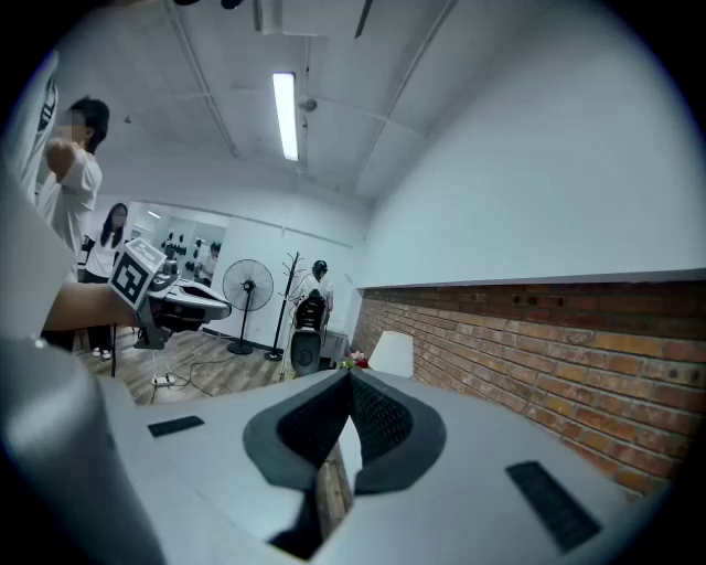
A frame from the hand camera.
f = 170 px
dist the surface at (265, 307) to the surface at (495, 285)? 2.82 m or so.
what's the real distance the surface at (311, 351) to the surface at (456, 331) Around 1.29 m, point to point.
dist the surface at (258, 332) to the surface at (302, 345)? Looks like 1.43 m.
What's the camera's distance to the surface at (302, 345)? 1.54 m or so.
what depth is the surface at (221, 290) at The surface at (221, 290) sits about 2.36 m away.
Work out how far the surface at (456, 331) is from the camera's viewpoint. The camera is 0.84 m from the surface at (456, 331).
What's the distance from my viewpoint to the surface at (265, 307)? Estimated at 2.50 m.
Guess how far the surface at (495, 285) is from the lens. Approximately 0.66 m.
